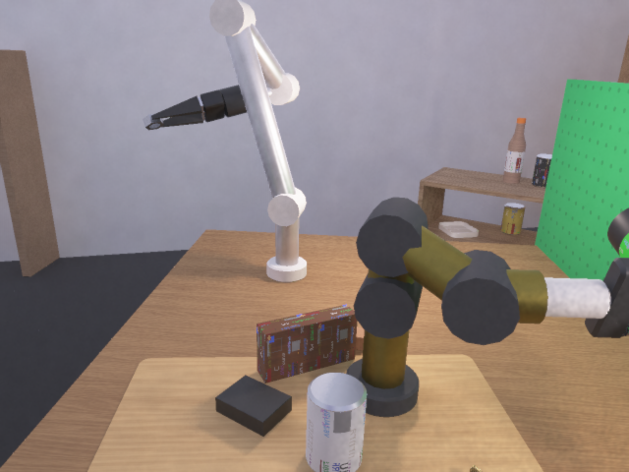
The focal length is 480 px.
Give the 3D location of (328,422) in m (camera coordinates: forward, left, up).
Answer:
(0.571, -0.017, -0.221)

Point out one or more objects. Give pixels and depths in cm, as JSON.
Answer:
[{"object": "box", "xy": [306, 342], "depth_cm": 78.6}, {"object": "can", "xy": [335, 423], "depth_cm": 57.0}]

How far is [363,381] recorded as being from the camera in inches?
28.88

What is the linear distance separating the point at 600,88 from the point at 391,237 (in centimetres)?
81.0

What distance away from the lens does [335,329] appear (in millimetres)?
805

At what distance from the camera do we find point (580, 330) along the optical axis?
3.163 feet

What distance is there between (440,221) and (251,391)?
1442mm

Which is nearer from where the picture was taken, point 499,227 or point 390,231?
point 390,231

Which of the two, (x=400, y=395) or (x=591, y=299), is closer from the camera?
(x=591, y=299)

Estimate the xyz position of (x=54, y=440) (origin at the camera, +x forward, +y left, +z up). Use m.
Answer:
(0.654, 0.354, -0.278)

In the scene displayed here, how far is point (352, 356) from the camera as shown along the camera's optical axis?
841 mm

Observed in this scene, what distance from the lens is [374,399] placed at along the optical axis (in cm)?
69.9

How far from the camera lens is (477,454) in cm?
64.6

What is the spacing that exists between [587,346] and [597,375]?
0.09 metres

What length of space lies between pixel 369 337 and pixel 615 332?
0.32 meters

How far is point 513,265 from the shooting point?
1.27 metres

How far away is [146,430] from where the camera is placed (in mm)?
673

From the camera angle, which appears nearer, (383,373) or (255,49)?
(383,373)
